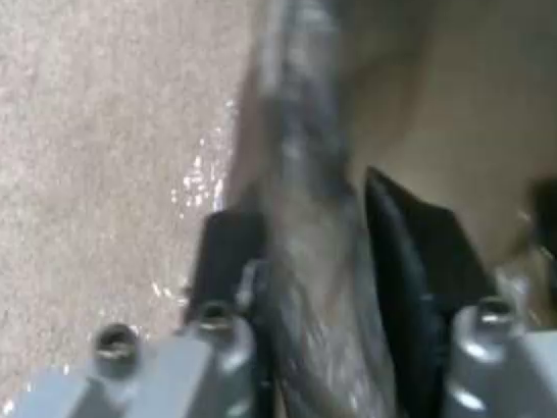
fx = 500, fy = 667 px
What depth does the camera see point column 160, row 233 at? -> It's about 32.7cm away.
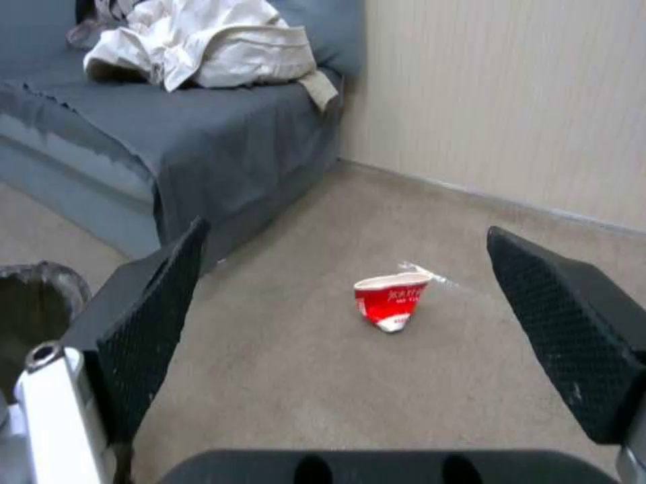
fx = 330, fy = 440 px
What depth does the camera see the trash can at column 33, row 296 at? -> It's about 37.5cm away.
